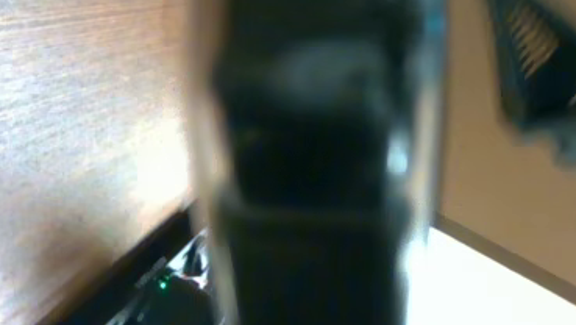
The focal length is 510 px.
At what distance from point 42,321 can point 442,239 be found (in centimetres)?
73.3

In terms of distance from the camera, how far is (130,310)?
461 mm

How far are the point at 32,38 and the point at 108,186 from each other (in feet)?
0.505

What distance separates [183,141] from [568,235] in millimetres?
697

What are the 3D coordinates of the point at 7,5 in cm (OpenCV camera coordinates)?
(-11.5, -6.5, 22.4)

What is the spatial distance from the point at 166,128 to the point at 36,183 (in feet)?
0.424

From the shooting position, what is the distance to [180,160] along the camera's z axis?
0.475m

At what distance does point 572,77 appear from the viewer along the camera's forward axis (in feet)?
0.774

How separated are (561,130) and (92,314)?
1.241 feet

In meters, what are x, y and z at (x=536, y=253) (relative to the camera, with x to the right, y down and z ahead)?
(0.443, 0.165, 0.864)

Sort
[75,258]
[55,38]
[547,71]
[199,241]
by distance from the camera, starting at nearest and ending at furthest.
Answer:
[547,71], [55,38], [75,258], [199,241]

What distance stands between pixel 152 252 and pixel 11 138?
258 millimetres

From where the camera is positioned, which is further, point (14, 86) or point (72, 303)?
point (72, 303)

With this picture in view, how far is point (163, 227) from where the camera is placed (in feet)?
1.710

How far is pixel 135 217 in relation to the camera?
448mm

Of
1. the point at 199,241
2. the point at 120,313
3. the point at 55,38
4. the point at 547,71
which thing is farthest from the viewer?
the point at 199,241

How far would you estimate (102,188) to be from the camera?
0.373 meters

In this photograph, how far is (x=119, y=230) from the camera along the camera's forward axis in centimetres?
43.2

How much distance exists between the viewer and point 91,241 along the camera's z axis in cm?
39.7

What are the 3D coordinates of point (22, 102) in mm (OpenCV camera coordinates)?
(-126, -29, 261)

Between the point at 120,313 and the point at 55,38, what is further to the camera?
the point at 120,313

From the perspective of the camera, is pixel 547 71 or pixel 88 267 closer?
pixel 547 71

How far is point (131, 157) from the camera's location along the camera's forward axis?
1.274 ft
